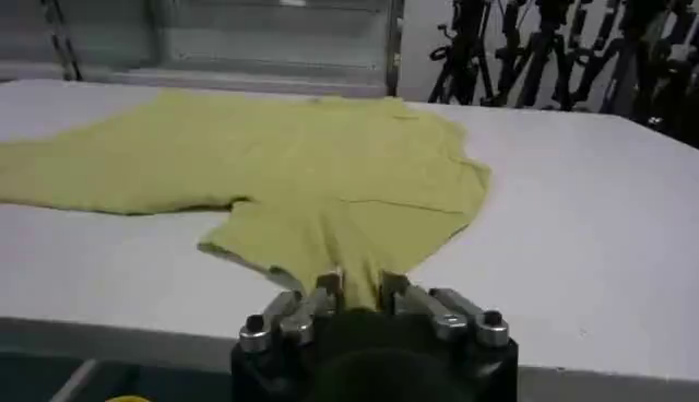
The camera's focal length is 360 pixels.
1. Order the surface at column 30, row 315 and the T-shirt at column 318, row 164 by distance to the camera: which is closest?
the surface at column 30, row 315
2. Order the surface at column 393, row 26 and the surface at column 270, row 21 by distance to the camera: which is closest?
the surface at column 393, row 26
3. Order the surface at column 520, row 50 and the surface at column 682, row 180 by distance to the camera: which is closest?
the surface at column 682, row 180
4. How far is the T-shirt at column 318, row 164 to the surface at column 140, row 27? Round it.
135 cm
